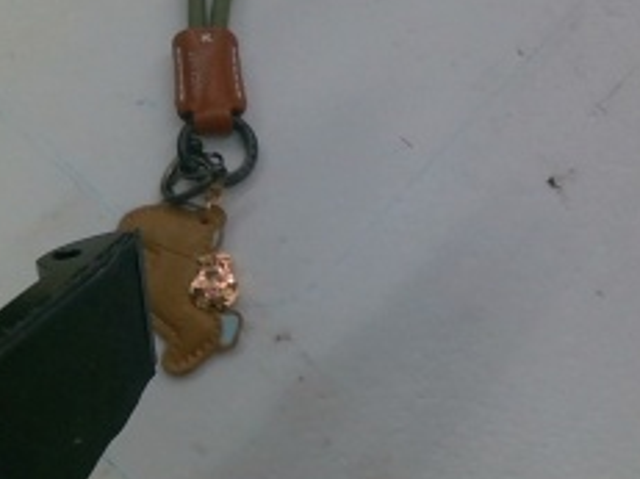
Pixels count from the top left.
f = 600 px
Looking at the point at (x=203, y=286) and the point at (x=472, y=73), the one further back is the point at (x=472, y=73).
The camera sees the keychain @ (x=206, y=167) at a depth of 21cm.
The z-distance from the camera to the point at (x=574, y=405) is 20cm.
From the lens, the point at (x=70, y=34) is about 24cm away.
Between the point at (x=247, y=26) and the point at (x=353, y=436), the greater distance from the camera belongs to the point at (x=247, y=26).
